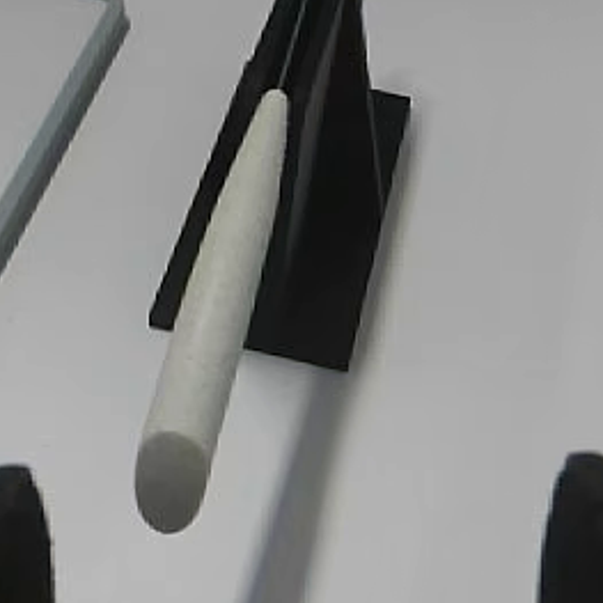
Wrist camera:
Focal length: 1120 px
Prompt: Does the handle fit in 0.8 centimeters of space side to side?
A) No B) Yes
Response: A

